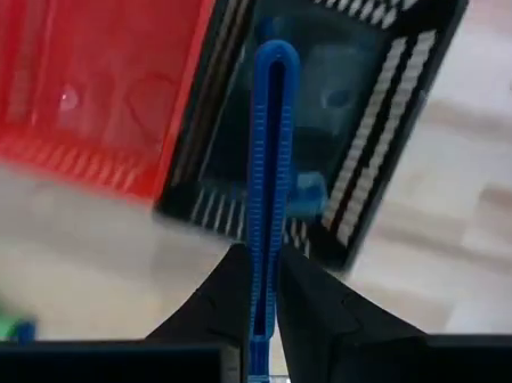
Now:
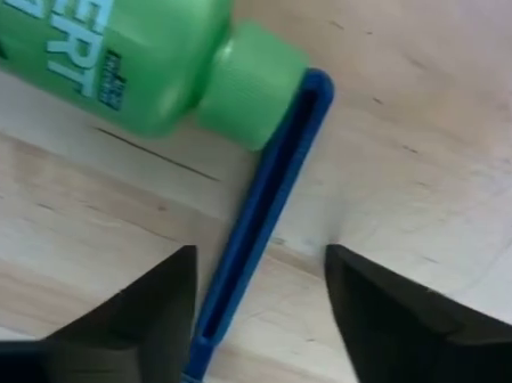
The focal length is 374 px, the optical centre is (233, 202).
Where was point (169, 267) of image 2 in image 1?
on the gripper
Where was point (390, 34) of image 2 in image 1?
[48, 307]
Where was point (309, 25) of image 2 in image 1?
[25, 308]
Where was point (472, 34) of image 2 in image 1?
[71, 304]
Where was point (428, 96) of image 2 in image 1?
[67, 321]
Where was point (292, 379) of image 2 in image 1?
out of view
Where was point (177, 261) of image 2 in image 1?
on the gripper
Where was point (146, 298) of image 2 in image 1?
on the gripper
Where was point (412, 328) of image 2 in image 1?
on the gripper
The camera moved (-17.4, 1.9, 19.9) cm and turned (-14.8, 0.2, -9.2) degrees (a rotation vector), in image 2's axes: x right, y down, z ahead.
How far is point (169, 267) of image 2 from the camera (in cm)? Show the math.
Same point in image 1: it moves with the camera, so can't triangulate
Depth by eye: about 8.8 cm
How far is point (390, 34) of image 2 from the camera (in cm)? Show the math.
Same point in image 1: (48, 307)
Lens distortion: small
Without the rotation = (48, 307) rotated by (14.8, -0.2, 9.2) degrees = (45, 178)
Disparity in x = 45 - 390 = -345 px
Pixels from centre = 45 - 233 = -188 px
Depth = (focal length * move right - pixels from centre * move ahead) / disparity = (374 * (-17.4) - (-188) * 19.9) / (-345) = (-6507.6 - (-3741.2)) / (-345) = -2766.4 / (-345) = 8.0 cm
